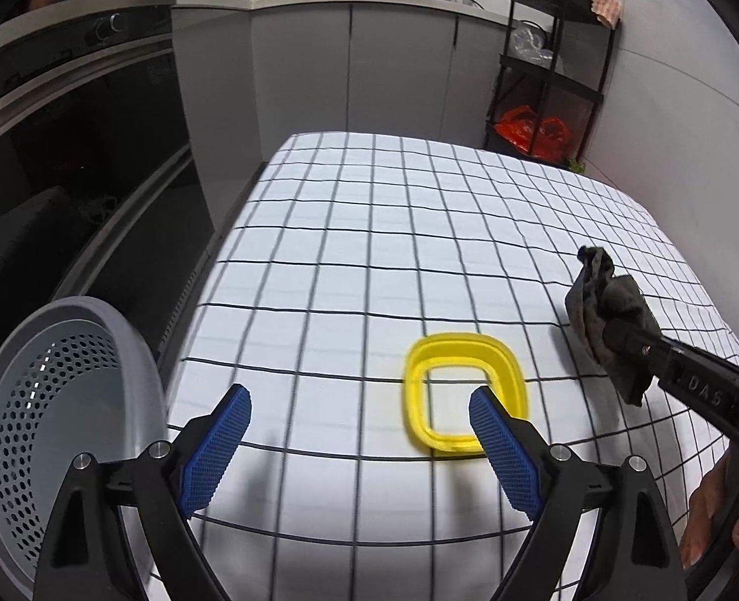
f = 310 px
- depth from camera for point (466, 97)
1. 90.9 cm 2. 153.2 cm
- 1
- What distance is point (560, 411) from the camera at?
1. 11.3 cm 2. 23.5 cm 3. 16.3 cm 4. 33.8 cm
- 3
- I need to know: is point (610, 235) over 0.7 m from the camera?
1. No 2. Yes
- 1
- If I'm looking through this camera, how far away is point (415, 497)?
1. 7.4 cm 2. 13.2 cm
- 2
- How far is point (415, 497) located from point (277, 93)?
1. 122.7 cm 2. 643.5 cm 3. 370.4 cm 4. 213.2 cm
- 1
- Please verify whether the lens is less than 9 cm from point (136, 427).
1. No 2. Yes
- 1
